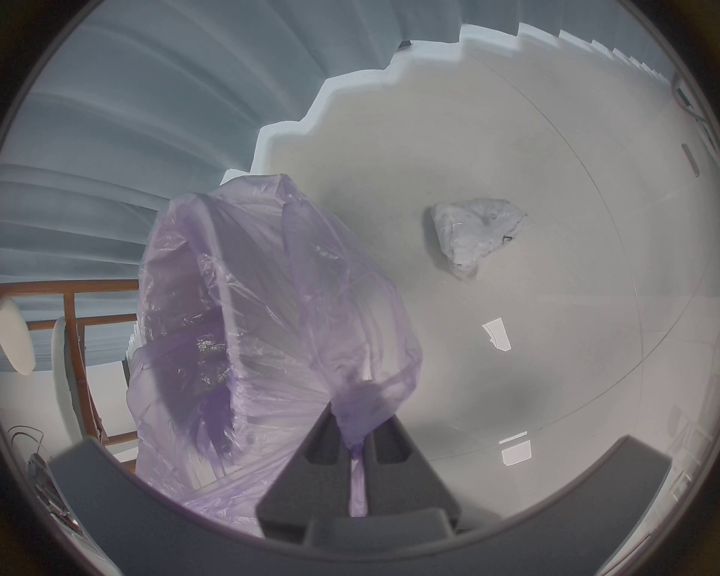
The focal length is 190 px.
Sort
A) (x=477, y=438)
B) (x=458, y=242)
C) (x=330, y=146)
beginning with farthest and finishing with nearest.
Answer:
(x=330, y=146), (x=477, y=438), (x=458, y=242)

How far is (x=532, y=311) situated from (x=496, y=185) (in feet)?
0.63

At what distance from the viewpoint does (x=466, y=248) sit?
197 millimetres

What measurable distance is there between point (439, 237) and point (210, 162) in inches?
22.77

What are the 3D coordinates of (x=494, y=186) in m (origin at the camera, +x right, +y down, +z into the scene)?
(0.202, -0.156, 0.232)

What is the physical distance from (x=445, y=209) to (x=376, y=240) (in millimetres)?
118

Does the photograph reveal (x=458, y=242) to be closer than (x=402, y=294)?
Yes

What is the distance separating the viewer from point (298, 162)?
14.03 inches

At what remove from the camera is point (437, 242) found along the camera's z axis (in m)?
0.27

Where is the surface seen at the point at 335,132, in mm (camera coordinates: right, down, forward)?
(-49, -322, 325)

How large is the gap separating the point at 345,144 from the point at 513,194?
30.6 cm

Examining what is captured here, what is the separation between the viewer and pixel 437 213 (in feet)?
0.73

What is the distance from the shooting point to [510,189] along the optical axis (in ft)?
0.73

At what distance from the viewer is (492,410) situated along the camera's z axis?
9.03 inches

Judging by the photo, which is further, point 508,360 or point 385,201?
point 385,201

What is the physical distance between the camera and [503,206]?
0.651 ft

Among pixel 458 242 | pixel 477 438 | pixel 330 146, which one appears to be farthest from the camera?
pixel 330 146

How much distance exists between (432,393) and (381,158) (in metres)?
0.39

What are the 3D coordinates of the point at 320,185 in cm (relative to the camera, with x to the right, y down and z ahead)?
(-7.6, -20.1, 33.7)

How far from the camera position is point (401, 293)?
289 millimetres

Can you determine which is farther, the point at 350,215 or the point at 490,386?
the point at 350,215

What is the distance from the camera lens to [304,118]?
35.2 centimetres

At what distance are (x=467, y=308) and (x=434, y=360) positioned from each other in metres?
0.09
